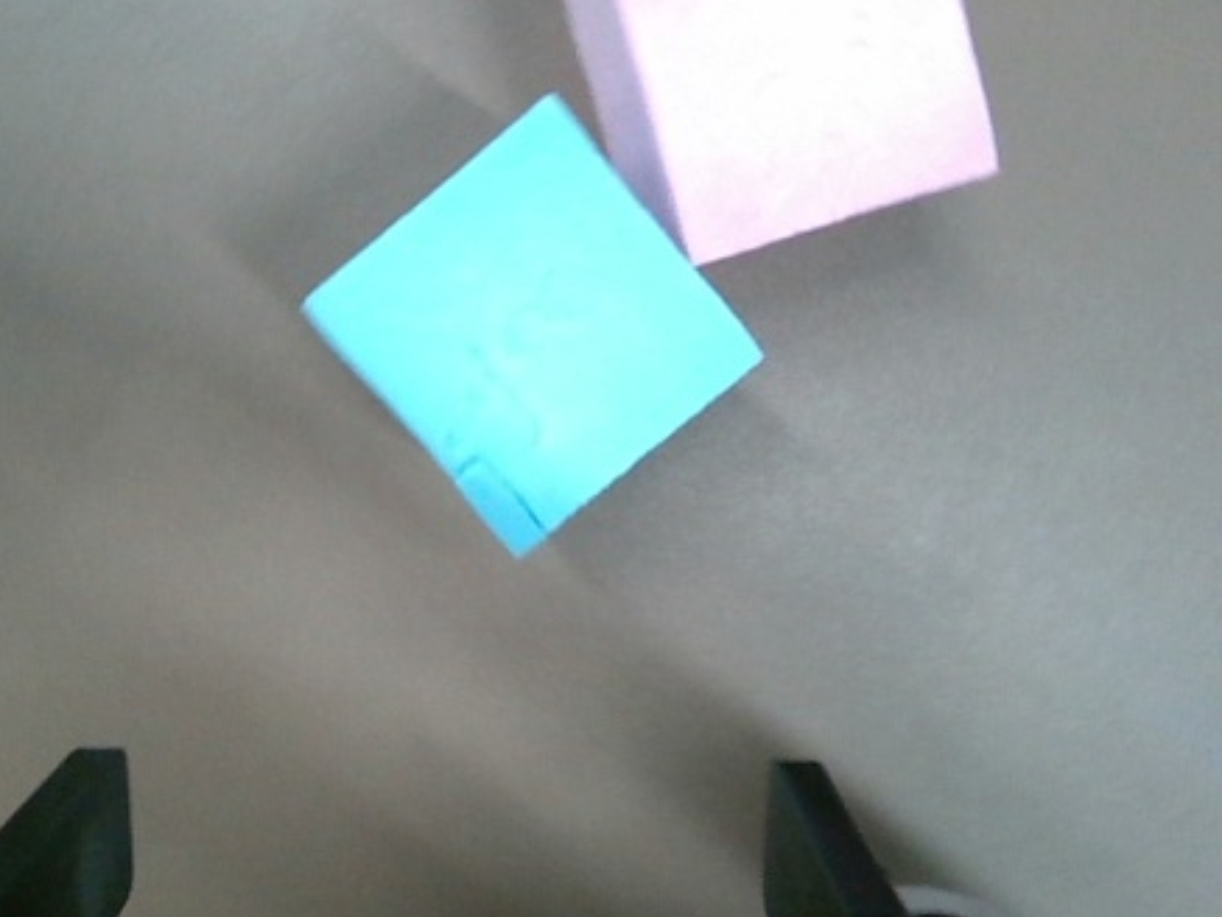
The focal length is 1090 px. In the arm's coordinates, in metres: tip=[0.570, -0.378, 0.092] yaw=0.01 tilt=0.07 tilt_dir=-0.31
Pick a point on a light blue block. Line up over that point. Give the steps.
Light blue block: pixel (529, 322)
Where the gripper would land: (449, 620)
Error right in the picture ≈ 0.016 m
Error up in the picture ≈ 0.073 m
Picture right, in the arm's axes = (cos(yaw), sin(yaw)) = (cos(0.01), sin(0.01)) = (1.000, 0.010)
Picture up, in the arm's axes = (-sin(yaw), cos(yaw)) = (-0.010, 1.000)
Move = error right × picture right + error up × picture up = 0.016 × (1.000, 0.010) + 0.073 × (-0.010, 1.000) = (0.015, 0.073) m
Goal = tip + move = (0.570, -0.378) + (0.015, 0.073) = (0.585, -0.305) m
Distance to move = √(0.015² + 0.073²) = 0.075 m
Lined up before the move (within 0.02 m)? 0.075 ≥ 0.02, so no
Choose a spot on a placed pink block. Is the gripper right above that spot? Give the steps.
Placed pink block: pixel (767, 15)
Where the gripper would land: (449, 620)
Error right in the picture ≈ 0.059 m
Error up in the picture ≈ 0.126 m
Picture right, in the arm's axes = (cos(yaw), sin(yaw)) = (cos(0.01), sin(0.01)) = (1.000, 0.010)
Picture up, in the arm's axes = (-sin(yaw), cos(yaw)) = (-0.010, 1.000)
Move = error right × picture right + error up × picture up = 0.059 × (1.000, 0.010) + 0.126 × (-0.010, 1.000) = (0.058, 0.127) m
Goal = tip + move = (0.570, -0.378) + (0.058, 0.127) = (0.628, -0.251) m
Distance to move = √(0.058² + 0.127²) = 0.140 m
Lined up (within 0.02 m)? 0.140 ≥ 0.02, so no
